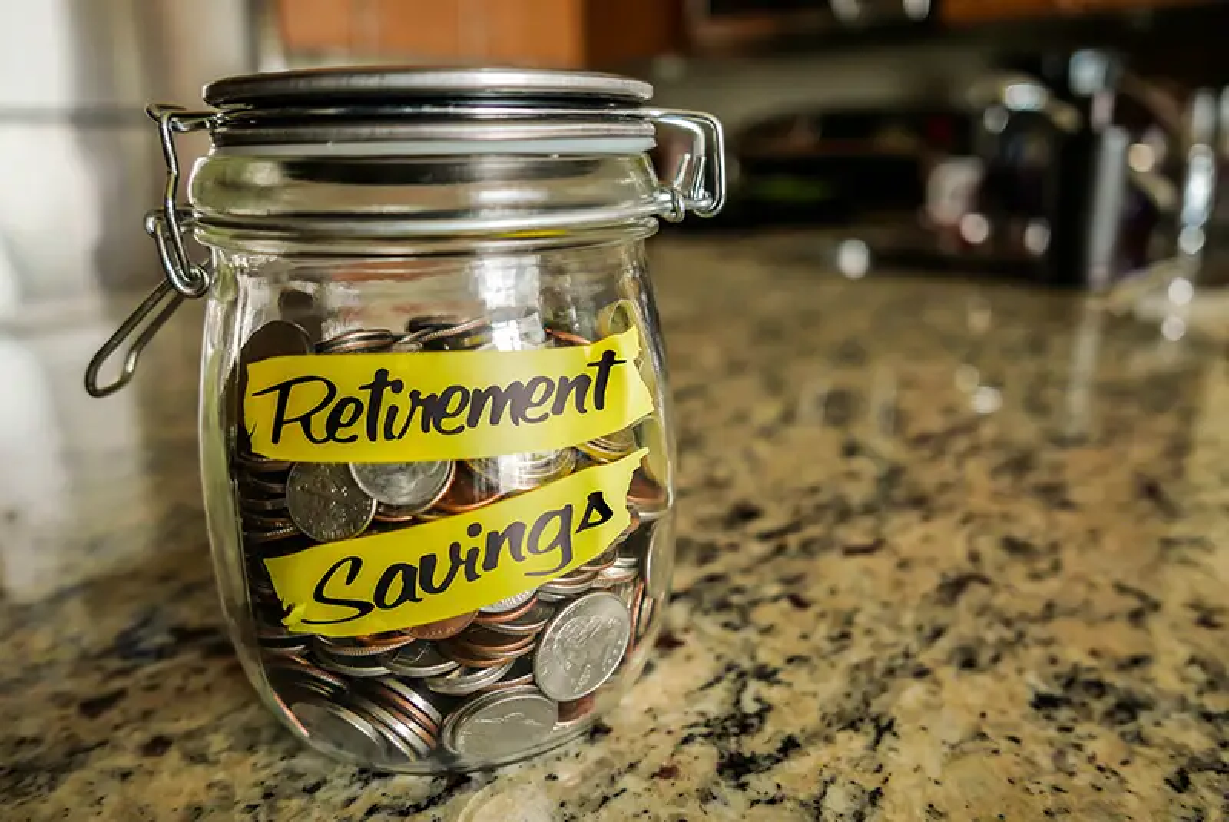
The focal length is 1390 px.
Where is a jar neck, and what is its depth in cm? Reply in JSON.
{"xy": [421, 200], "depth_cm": 26.3}
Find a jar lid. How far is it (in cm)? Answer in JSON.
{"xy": [423, 88], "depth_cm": 25.3}
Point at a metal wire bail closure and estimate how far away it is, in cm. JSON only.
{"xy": [195, 277], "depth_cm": 29.9}
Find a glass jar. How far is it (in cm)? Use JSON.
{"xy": [430, 395], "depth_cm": 26.8}
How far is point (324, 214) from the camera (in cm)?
26.6
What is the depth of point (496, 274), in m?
0.284
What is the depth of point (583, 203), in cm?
27.8
